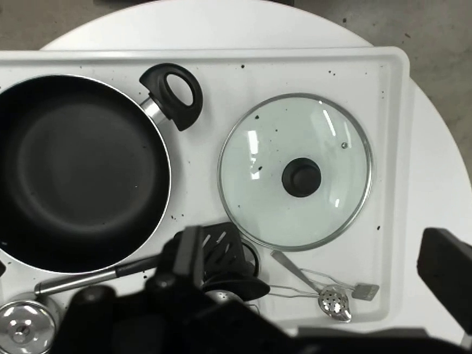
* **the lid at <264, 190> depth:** 639 mm
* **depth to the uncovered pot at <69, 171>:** 589 mm
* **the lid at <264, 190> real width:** 250 mm
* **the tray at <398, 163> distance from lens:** 648 mm
